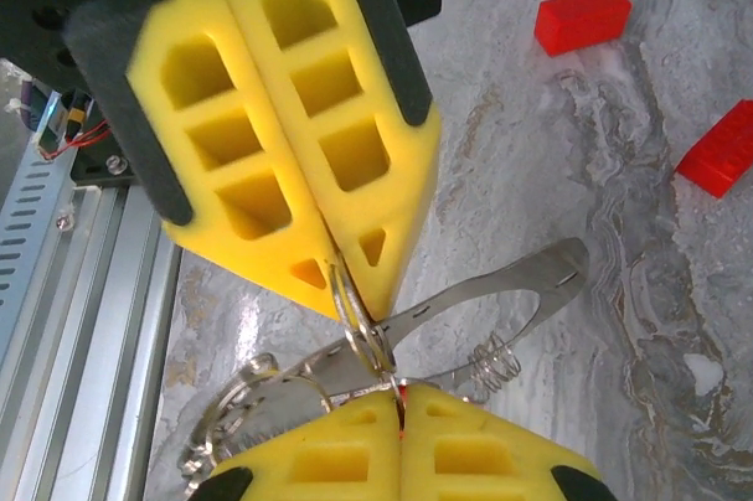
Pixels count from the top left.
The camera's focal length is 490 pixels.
Q: lateral offset of the keys located at (x=362, y=336) from the gripper fingers? Reply in plain English.
A: Roughly 0.7 centimetres to the left for the keys located at (x=362, y=336).
Q: How much should the hand move up or down, in its own frame, to line up with the keys located at (x=362, y=336)? Reply in plain English.
A: That's 1.5 centimetres up, gripper frame.
